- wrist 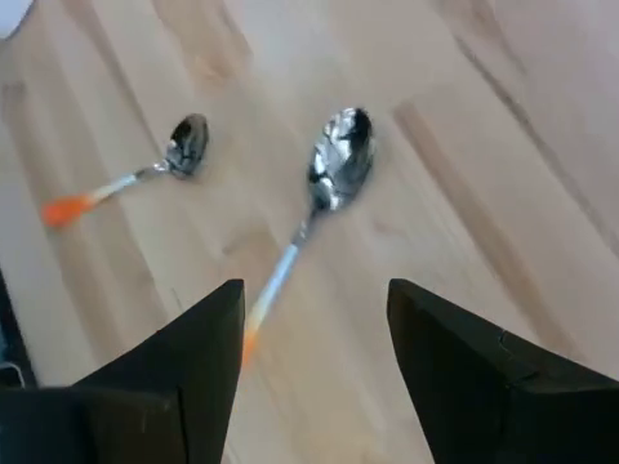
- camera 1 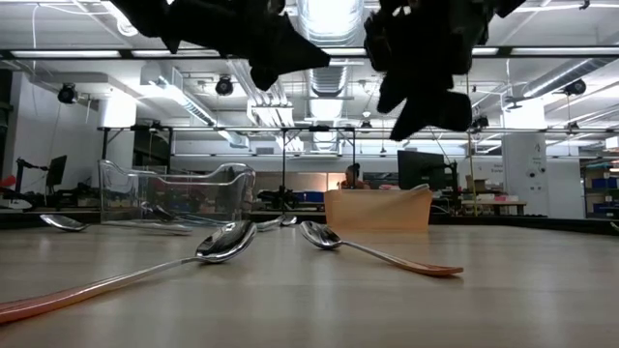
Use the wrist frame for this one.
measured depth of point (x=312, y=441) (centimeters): 22.2
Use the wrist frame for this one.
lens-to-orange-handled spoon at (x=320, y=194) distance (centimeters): 21.6
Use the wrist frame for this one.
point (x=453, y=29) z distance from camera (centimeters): 20.2
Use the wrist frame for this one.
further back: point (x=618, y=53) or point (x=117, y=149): point (x=117, y=149)
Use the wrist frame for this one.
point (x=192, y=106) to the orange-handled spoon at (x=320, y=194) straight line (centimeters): 10.9
